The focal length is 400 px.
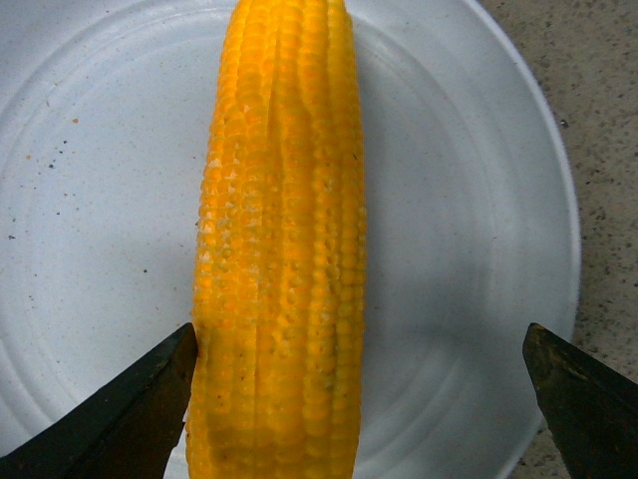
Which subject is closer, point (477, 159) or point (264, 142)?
point (264, 142)

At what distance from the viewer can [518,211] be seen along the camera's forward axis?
0.134 meters

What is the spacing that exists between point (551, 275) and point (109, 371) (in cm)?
15.6

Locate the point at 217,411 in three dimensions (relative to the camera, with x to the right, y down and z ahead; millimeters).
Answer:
(-24, 40, 95)

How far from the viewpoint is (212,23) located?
0.142m

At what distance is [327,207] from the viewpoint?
10.0cm

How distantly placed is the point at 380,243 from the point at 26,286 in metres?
0.128

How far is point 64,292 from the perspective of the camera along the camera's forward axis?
142 mm

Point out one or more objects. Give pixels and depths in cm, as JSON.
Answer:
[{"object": "corn", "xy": [285, 249], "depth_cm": 9.7}]

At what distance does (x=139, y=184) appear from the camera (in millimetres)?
143

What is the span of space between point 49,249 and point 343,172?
4.43 inches

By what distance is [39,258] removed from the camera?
0.466 ft

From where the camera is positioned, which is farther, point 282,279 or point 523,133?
point 523,133

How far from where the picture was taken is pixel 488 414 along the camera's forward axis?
130 mm

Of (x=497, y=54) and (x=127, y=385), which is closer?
(x=127, y=385)

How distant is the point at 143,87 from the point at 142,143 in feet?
0.067

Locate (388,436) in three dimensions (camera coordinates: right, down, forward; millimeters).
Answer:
(24, 68, 139)

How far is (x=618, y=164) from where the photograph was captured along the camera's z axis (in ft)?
0.497
